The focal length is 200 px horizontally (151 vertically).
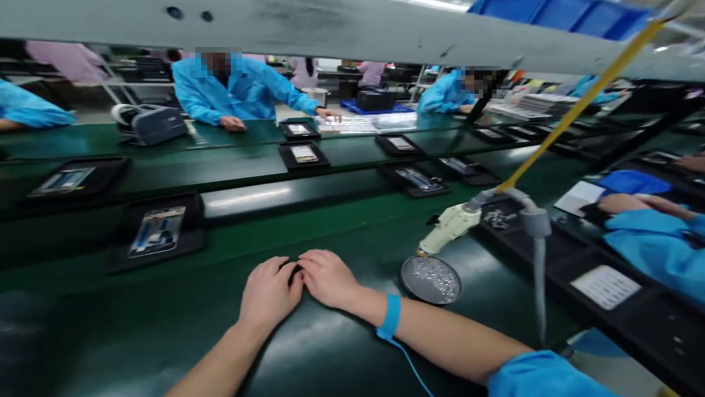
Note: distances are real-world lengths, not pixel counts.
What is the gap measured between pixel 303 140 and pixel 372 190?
0.476 metres

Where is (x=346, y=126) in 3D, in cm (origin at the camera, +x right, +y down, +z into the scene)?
(-3.1, -50.8, 107.5)

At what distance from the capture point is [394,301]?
0.322 m

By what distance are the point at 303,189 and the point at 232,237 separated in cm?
26.1

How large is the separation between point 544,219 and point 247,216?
1.738 feet

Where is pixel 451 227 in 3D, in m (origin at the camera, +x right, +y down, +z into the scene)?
(0.143, 0.057, 0.300)

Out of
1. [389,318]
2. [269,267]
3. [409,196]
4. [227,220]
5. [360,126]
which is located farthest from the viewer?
[360,126]

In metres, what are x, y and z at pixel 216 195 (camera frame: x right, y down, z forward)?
(-0.393, -0.011, 0.564)

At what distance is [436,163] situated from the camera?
0.837m

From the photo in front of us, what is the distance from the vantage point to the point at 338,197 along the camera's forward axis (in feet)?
1.939

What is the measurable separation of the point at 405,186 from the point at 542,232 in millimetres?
466

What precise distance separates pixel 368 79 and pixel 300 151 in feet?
13.657

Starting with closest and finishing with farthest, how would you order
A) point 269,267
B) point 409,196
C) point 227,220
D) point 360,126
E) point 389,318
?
point 389,318, point 269,267, point 227,220, point 409,196, point 360,126

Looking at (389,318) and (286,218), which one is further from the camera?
(286,218)

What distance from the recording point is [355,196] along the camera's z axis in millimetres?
600

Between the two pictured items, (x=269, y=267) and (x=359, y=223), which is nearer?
(x=269, y=267)

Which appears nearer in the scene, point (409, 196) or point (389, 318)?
point (389, 318)

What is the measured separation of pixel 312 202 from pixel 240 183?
0.258 m

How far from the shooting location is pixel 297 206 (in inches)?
21.12

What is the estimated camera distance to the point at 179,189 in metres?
0.558

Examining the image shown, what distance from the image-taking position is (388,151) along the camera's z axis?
895mm

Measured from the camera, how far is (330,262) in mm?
360

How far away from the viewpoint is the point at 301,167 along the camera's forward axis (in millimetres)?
716
